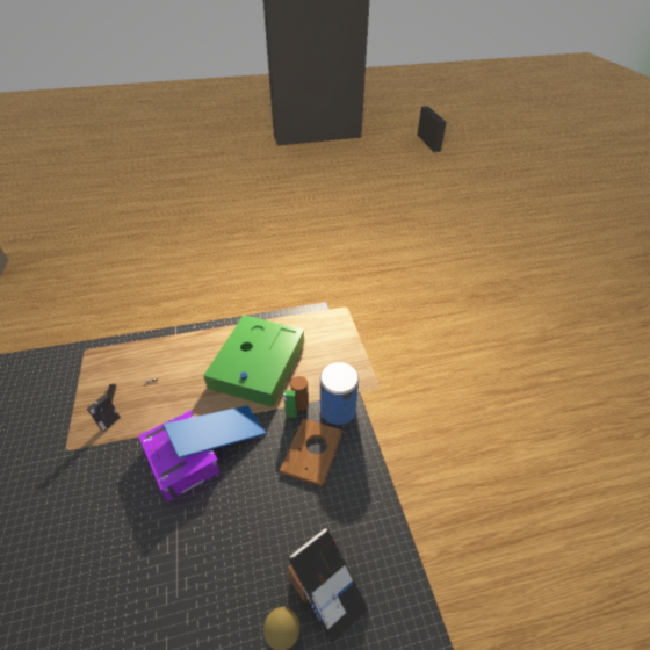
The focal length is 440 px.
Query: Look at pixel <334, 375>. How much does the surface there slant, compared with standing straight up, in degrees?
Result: 90
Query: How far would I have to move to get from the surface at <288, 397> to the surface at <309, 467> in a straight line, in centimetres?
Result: 13.3
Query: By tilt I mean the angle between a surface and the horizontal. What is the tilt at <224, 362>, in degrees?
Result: 0
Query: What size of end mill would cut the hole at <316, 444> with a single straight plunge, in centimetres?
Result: 4.2
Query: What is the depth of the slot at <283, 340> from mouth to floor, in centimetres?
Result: 0.3
